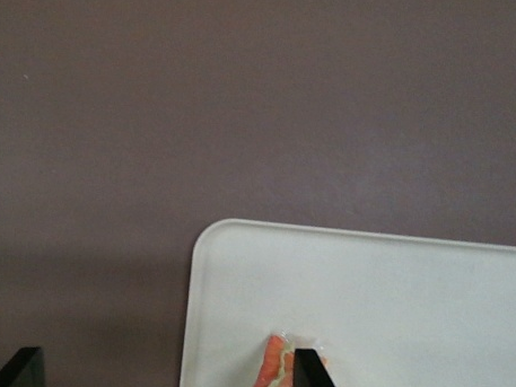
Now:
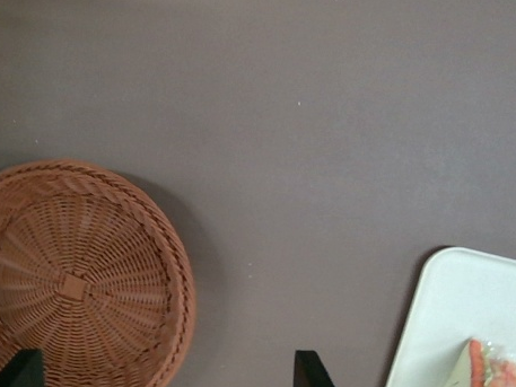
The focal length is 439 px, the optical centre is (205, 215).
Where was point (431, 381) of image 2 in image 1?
out of view
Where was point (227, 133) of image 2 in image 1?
out of view
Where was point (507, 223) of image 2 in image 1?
[287, 183]
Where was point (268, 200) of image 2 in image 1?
[6, 195]
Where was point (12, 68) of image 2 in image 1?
out of view
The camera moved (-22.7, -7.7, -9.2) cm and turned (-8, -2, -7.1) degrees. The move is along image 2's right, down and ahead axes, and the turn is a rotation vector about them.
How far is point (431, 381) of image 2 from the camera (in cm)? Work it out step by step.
Match in image 1: out of view, so can't triangulate
Depth ≈ 48.1 cm
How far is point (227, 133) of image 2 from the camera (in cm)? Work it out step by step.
Match in image 1: out of view, so can't triangulate
Depth ≈ 47.9 cm
